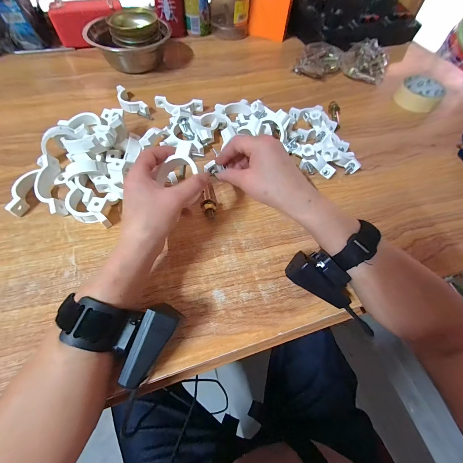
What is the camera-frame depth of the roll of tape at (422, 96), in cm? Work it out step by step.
Opposite edges: (402, 83), (437, 106)
Physical size across the line of sight ~ 8.6 cm
Apparent size = sqrt((437 - 402)**2 + (106 - 83)**2) = 42 px
Focal length ~ 230 px
Distance from the camera = focal length * physical size / apparent size = 230 * 8.6 / 42 = 47.1 cm
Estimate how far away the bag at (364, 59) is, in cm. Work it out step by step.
Opposite edges: (339, 62), (388, 62)
Physical size across the line of sight ~ 11.2 cm
Apparent size = 388 - 339 = 49 px
Distance from the camera = focal length * physical size / apparent size = 230 * 11.2 / 49 = 52.6 cm
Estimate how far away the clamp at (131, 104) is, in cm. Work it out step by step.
Opposite edges: (116, 89), (150, 115)
Physical size across the line of sight ~ 7.9 cm
Apparent size = sqrt((150 - 116)**2 + (115 - 89)**2) = 43 px
Distance from the camera = focal length * physical size / apparent size = 230 * 7.9 / 43 = 42.3 cm
